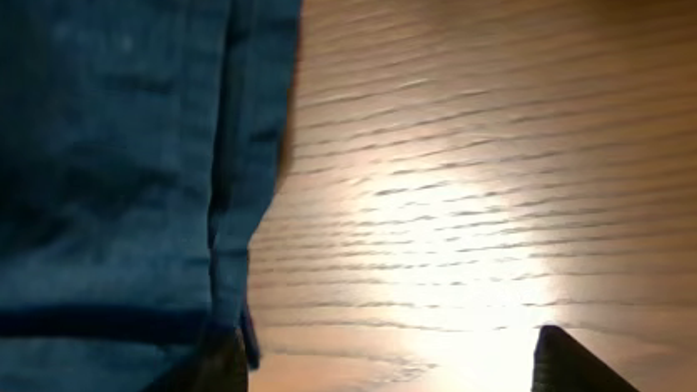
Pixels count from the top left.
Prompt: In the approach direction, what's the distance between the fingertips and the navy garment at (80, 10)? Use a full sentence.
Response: Measured along the approach axis, the fingertips are short of the navy garment at (80, 10) by 108 mm.

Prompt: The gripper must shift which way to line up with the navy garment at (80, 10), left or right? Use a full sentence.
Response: To bring the tool in line with the navy garment at (80, 10), nudge it left.

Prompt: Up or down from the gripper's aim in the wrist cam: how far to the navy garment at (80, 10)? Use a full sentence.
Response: In the wrist camera image, the vertical offset of the navy garment at (80, 10) from the gripper's pointing line is 46 mm up.

